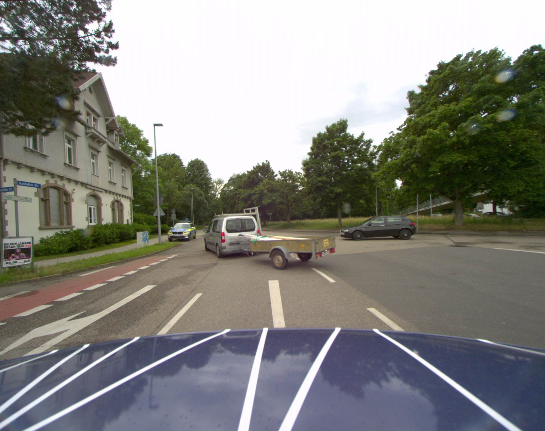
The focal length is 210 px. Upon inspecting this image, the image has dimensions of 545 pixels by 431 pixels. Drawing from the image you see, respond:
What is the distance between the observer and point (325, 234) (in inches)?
852

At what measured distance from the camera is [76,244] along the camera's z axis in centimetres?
1141

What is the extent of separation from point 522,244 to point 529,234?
270 inches

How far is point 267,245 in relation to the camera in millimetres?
6843

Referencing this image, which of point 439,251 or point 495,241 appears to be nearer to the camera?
point 439,251

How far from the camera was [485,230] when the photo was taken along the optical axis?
676 inches

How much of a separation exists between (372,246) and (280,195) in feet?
72.6

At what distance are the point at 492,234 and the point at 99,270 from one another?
76.1ft

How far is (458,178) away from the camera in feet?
54.4

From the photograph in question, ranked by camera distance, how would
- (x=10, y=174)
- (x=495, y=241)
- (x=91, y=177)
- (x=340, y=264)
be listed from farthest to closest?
(x=91, y=177), (x=495, y=241), (x=10, y=174), (x=340, y=264)

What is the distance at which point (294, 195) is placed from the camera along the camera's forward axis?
31854mm

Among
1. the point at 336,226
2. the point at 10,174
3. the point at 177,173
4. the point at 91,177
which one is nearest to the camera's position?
the point at 10,174

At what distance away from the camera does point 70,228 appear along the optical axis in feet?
46.1

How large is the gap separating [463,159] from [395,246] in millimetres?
8692

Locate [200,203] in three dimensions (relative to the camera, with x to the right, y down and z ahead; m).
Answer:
(-17.60, -2.91, 51.55)

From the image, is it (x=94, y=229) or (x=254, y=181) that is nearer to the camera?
(x=94, y=229)

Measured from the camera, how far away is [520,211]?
47.3m

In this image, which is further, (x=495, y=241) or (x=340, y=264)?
(x=495, y=241)

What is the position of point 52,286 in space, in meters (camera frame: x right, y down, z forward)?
(-6.47, 2.08, 6.02)

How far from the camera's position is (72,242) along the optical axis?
1158 cm

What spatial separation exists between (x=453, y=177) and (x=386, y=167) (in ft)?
16.5

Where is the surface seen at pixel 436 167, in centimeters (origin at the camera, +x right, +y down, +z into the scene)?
(1122, -324, 1514)

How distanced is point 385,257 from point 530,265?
142 inches
